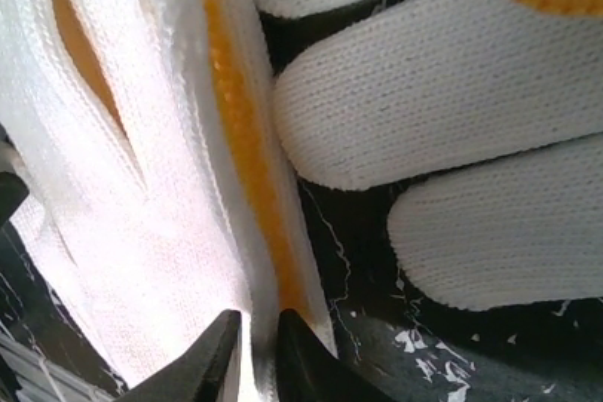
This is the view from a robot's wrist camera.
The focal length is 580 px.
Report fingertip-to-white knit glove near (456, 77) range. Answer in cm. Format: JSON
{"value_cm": 8.1}
